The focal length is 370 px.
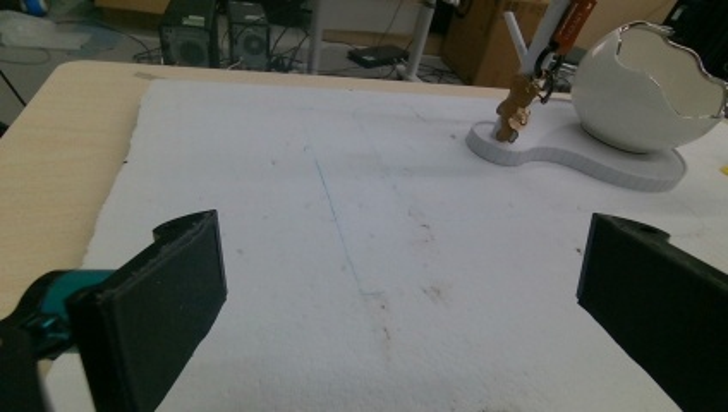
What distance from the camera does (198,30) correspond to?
1.27 m

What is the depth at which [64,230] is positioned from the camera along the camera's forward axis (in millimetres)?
222

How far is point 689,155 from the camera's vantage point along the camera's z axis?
1.456ft

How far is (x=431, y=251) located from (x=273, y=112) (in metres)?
0.19

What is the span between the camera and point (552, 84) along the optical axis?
0.957ft

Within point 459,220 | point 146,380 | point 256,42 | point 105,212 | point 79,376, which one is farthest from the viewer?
point 256,42

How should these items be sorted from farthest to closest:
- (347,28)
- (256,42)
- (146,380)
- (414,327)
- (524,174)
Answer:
1. (347,28)
2. (256,42)
3. (524,174)
4. (414,327)
5. (146,380)

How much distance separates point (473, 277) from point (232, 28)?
154.0 centimetres

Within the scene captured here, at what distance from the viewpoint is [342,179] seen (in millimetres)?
279

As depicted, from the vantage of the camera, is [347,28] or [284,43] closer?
[347,28]

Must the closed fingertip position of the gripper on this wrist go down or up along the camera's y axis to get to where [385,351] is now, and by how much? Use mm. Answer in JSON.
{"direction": "down", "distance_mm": 63}

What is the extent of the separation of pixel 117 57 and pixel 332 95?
6.191 ft

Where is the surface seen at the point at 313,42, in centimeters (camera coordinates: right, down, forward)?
(-24.0, -76.7, 174.0)

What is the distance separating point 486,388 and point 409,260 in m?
0.08

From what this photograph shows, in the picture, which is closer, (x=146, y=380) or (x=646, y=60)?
(x=146, y=380)

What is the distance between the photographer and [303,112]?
1.130ft

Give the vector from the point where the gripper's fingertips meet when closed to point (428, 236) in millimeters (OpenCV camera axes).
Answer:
(33, 13, 135)

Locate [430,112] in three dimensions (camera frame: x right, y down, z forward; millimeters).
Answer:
(70, -99, 396)

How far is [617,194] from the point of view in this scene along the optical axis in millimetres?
337

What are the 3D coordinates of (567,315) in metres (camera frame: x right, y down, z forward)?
(0.120, 0.064, 0.219)

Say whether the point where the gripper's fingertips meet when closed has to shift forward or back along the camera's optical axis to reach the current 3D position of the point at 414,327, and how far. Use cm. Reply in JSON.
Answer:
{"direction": "forward", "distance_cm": 8.1}

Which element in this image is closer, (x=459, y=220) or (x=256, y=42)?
(x=459, y=220)

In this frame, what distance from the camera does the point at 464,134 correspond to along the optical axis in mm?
371

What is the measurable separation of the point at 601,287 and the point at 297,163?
0.752ft

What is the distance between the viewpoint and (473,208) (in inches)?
11.07

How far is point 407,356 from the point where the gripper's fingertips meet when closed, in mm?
95

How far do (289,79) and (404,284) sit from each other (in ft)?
1.03
